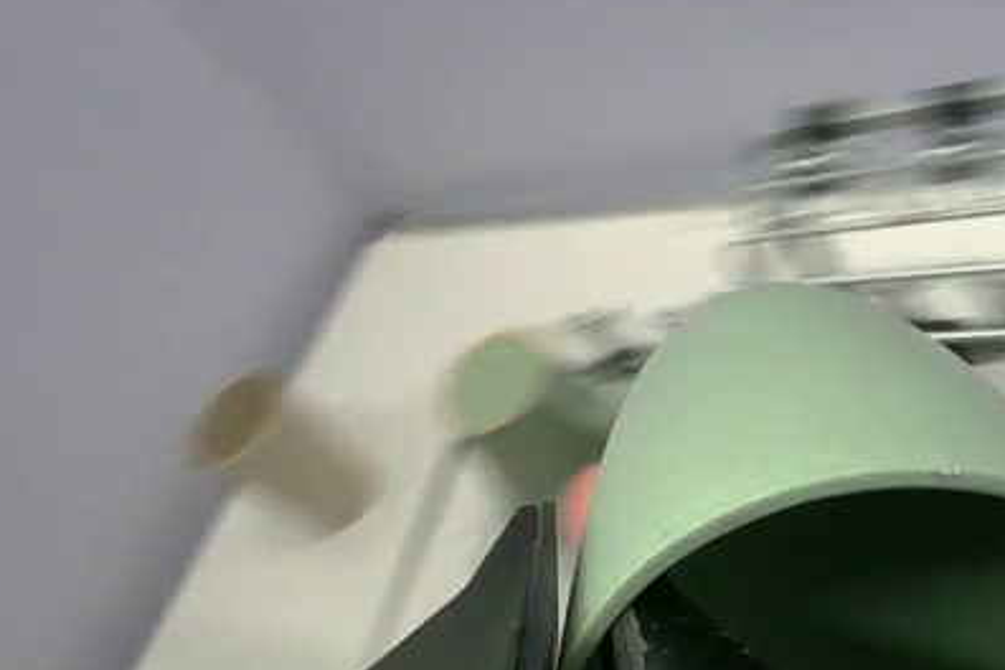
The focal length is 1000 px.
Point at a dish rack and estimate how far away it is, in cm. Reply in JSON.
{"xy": [968, 138], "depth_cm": 39.9}
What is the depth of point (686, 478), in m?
0.11
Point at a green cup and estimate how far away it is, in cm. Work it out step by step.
Pixel: (541, 422)
Opposite edges: (474, 348), (581, 467)
Apparent size = sqrt((581 - 474)**2 + (467 - 348)**2) = 160 px
Real size ~ 9.6 cm
Depth = focal length * real size / apparent size = 1000 * 9.6 / 160 = 60.0 cm
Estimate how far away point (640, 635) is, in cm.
9.3
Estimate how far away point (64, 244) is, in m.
0.78
